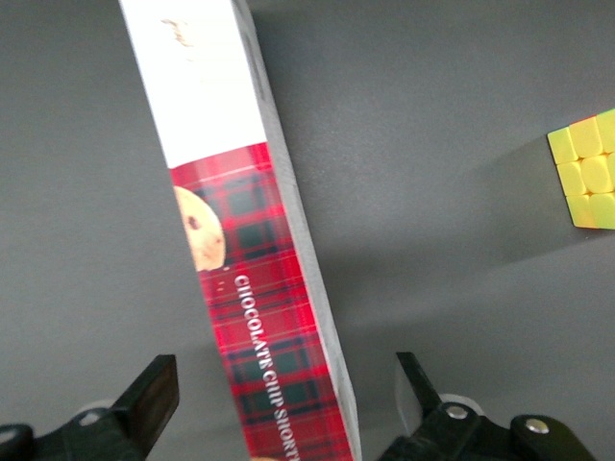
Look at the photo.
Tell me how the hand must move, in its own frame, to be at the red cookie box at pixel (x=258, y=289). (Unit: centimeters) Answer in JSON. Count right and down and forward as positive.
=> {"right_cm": -0.8, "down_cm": -3.5, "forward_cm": -1.7}
